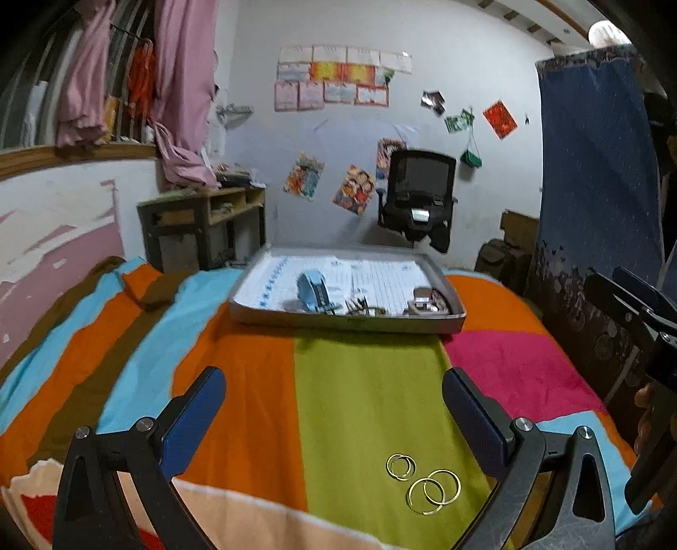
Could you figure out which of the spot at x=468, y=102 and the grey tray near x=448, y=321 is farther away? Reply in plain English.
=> Of the spot at x=468, y=102 and the grey tray near x=448, y=321, the one sitting further away is the spot at x=468, y=102.
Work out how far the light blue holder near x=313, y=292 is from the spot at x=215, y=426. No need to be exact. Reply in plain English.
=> The Euclidean distance from the light blue holder near x=313, y=292 to the spot at x=215, y=426 measures 0.2 m.
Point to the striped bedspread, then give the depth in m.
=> x=254, y=372, 0.3 m
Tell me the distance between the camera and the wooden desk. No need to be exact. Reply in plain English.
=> Along the camera's viewing axis, the wooden desk is 1.0 m out.
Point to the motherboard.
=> I don't see the motherboard anywhere in the frame.
